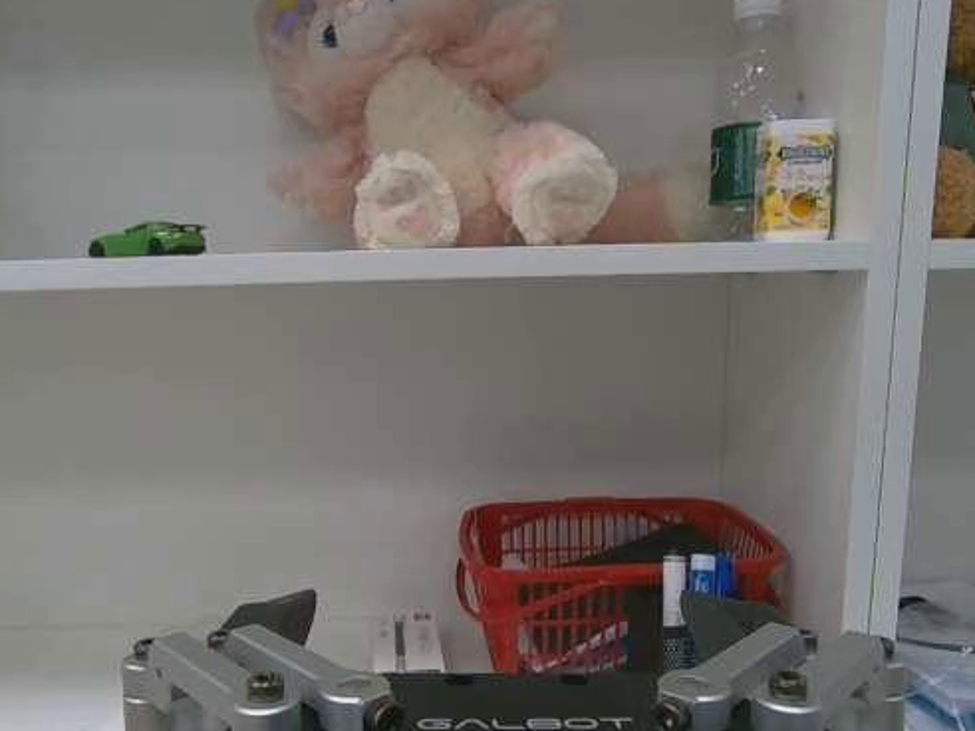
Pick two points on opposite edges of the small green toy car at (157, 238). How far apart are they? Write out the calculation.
Actual size ~ 7.8 cm
Opposite edges: (91, 242), (202, 236)
Size in pixels = sqrt((202 - 91)**2 + (242 - 236)**2) = 111 px
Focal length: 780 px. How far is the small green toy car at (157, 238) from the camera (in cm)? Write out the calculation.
Distance = focal length * actual size / size in pixels = 780 * 7.8 / 111 = 54.8 cm
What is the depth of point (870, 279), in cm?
48.4
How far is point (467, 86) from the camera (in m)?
0.585
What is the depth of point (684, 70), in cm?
68.3
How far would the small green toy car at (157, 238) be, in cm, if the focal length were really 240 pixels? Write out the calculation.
Distance = focal length * actual size / size in pixels = 240 * 7.8 / 111 = 16.9 cm
